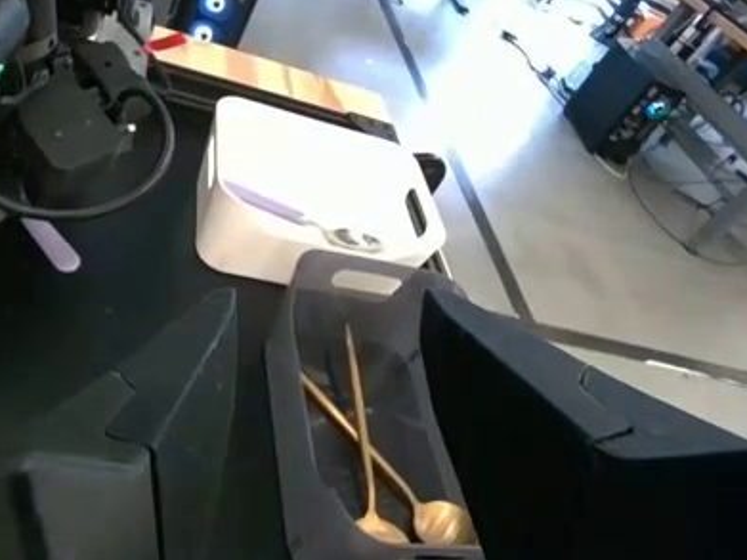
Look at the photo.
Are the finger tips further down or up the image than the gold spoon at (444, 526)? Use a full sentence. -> In the image, the finger tips appear further up.
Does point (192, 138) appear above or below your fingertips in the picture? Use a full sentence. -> Point (192, 138) appears above the fingertips in the picture.
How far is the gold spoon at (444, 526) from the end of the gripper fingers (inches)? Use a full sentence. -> Measured at the fingertips, my distance to the gold spoon at (444, 526) is 13.2 inches.
